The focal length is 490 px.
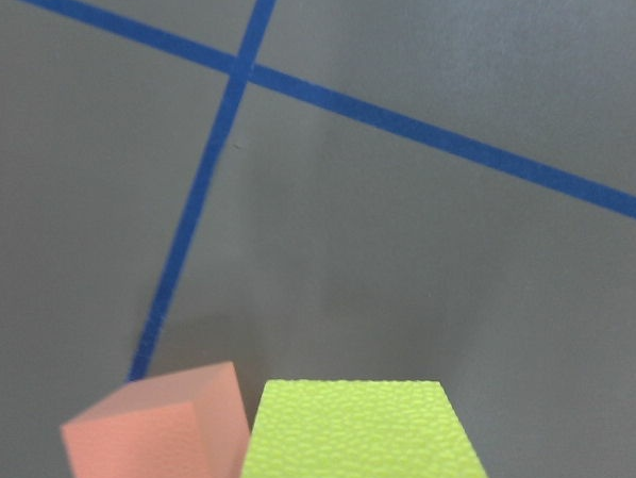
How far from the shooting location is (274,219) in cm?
25.7

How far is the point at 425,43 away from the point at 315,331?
157 millimetres

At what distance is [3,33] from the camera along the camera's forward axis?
0.267 metres

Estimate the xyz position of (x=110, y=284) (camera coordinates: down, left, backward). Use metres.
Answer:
(0.025, 0.114, -0.268)

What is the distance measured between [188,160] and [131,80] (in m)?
0.053

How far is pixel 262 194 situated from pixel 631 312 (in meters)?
0.193

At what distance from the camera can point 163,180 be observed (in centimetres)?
26.2

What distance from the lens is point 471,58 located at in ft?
0.794

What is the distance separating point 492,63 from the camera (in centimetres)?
24.1

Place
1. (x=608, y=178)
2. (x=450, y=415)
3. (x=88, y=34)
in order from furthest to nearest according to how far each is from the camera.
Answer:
(x=88, y=34) > (x=608, y=178) > (x=450, y=415)

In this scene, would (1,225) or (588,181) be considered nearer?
(588,181)

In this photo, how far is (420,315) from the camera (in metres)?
0.252

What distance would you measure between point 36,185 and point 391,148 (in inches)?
7.67

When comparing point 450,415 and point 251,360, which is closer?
point 450,415

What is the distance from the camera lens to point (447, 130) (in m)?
0.245

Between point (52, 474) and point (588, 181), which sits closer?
point (588, 181)

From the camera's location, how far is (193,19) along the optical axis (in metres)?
0.255

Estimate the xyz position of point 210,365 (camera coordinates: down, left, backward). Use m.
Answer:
(0.068, 0.058, -0.264)

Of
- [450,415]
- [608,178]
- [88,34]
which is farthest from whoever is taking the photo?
[88,34]

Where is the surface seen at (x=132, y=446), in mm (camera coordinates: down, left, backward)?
(87, 78, -205)

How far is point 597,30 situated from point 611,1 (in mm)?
15

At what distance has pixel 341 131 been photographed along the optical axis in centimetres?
25.1

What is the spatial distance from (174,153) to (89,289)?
8.8cm
